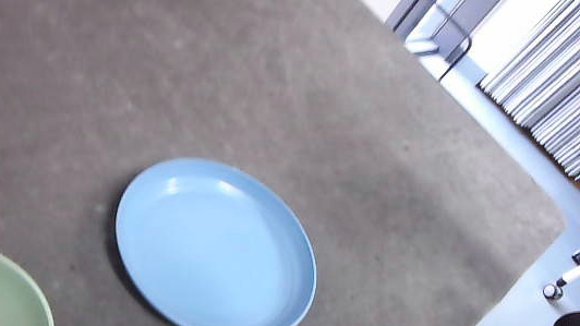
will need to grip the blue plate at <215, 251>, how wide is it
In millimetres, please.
~197 millimetres
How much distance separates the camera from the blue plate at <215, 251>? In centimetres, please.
~47.4 centimetres
